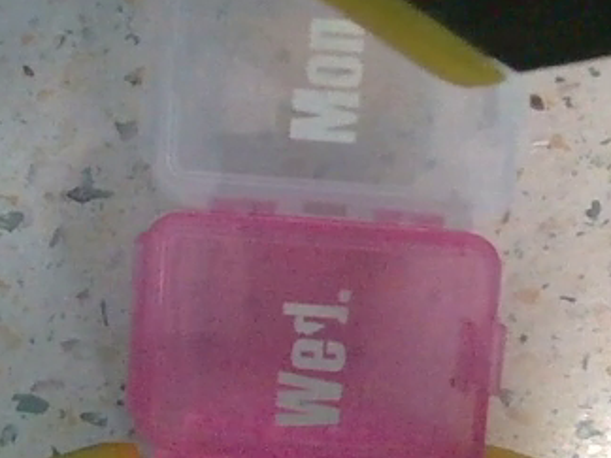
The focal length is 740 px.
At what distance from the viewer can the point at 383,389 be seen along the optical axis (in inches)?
3.44

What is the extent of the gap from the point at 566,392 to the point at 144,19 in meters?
0.08

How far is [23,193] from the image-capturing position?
102 millimetres

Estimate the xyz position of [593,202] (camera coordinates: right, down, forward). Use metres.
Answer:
(0.039, -0.004, 0.100)

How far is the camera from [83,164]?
10.2 centimetres

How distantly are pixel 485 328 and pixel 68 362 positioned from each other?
0.190ft

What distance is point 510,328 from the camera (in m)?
0.10

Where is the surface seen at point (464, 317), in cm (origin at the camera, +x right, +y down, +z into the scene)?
(1.9, 1.0, 8.8)

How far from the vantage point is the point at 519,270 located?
101mm

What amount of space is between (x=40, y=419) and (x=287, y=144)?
5.3 cm

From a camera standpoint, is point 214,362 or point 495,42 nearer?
point 495,42

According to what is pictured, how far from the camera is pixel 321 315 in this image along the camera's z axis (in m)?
0.09

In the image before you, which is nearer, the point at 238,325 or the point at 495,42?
the point at 495,42

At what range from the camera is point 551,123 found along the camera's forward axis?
0.326 ft

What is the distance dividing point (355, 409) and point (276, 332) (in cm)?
1.3

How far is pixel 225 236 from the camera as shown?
87 millimetres

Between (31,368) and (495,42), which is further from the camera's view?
(31,368)

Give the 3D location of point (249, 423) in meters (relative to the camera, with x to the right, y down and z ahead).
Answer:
(-0.007, 0.023, 0.088)

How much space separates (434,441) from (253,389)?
2.2 cm

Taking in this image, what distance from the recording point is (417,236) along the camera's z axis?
0.09 m
